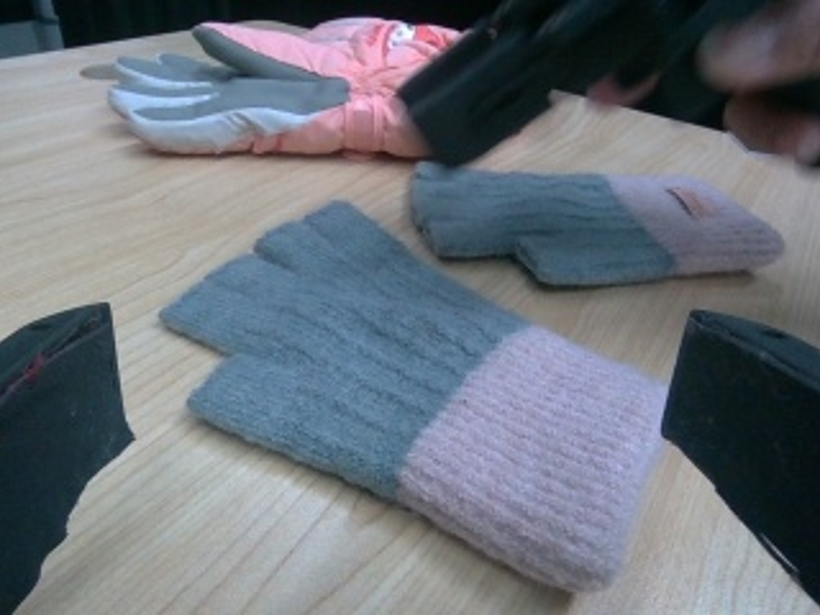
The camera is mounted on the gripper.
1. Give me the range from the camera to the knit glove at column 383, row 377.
16.9 cm
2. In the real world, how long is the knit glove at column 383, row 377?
15.2 cm
